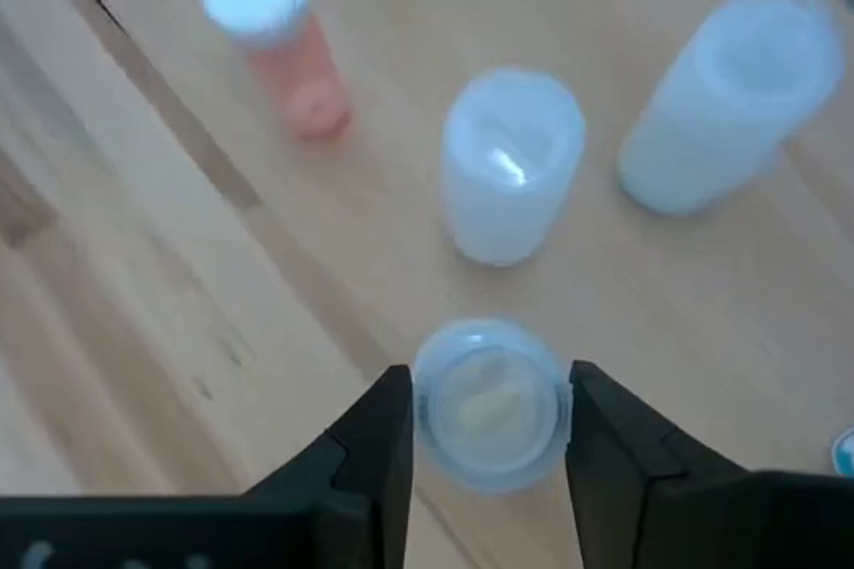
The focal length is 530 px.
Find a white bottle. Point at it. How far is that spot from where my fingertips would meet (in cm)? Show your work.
Where the fingertips would meet: pixel (475, 391), depth ≈ 10.9 cm
White bottle: pixel (752, 76), depth ≈ 11.6 cm
Ahead = object depth - fingertip depth = 11.6 - 10.9 = 0.7 cm
Right of the fingertips ≈ 6.2 cm
Down from the fingertips ≈ -6.8 cm
Total distance = √(ahead² + right² + down²) = √(0.7² + 6.2² + (-6.8)²) = 9.2 cm
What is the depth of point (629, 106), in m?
0.178
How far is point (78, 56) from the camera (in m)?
0.374
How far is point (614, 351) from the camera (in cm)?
16.6
